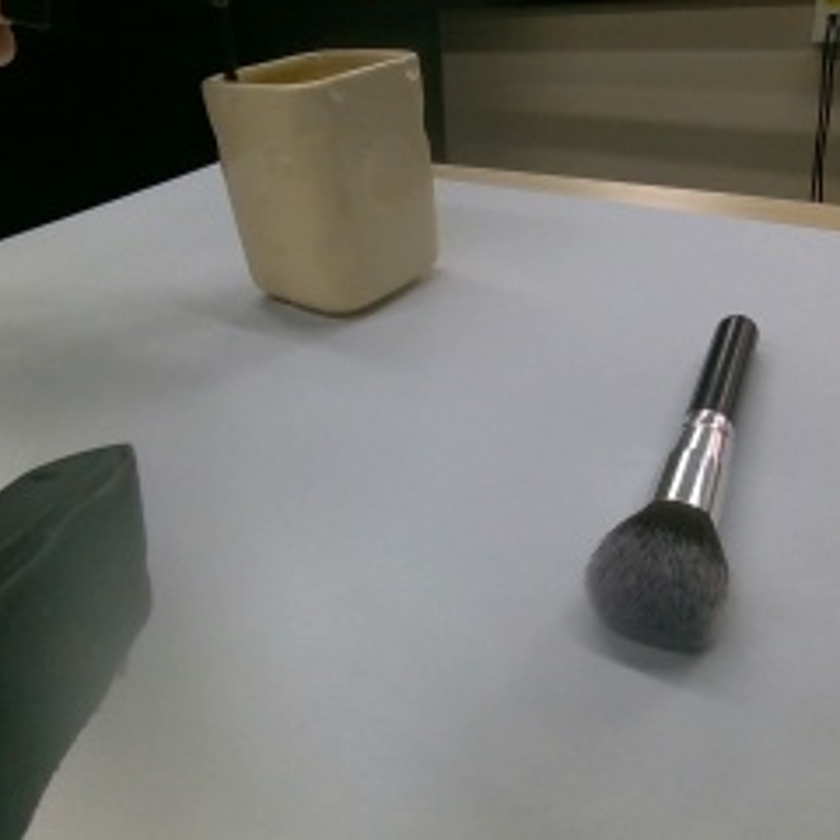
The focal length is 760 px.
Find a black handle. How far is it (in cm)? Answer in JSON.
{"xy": [719, 383], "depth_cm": 26.0}
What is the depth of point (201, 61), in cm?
96.1
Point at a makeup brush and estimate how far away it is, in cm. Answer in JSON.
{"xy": [659, 568], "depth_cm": 18.1}
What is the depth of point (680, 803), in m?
0.16
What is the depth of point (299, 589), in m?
0.22
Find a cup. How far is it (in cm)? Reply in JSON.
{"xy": [316, 113], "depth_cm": 31.7}
